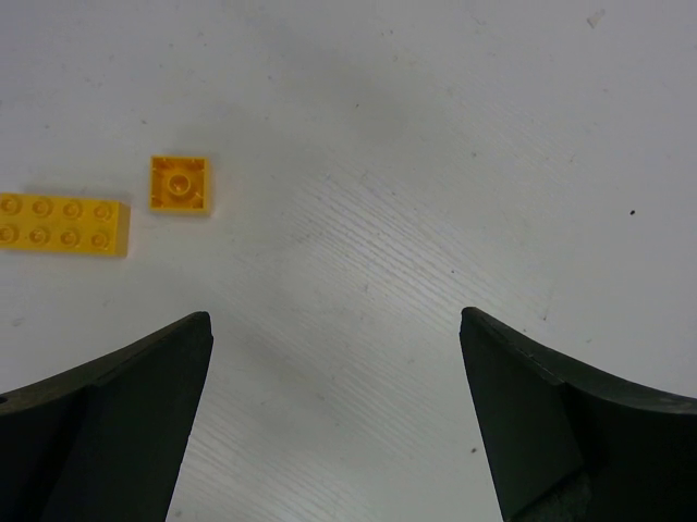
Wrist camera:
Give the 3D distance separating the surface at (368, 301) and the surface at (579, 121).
Roughly 205mm in a straight line.
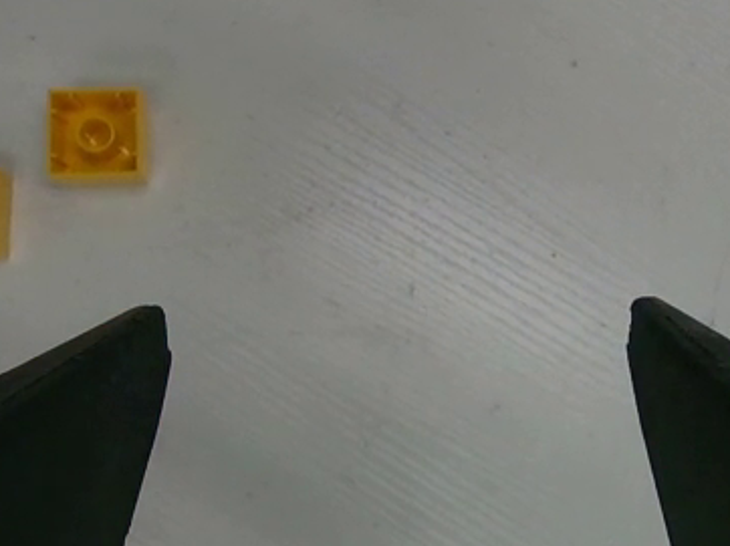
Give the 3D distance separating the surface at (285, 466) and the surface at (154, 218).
Roughly 106mm in a straight line.
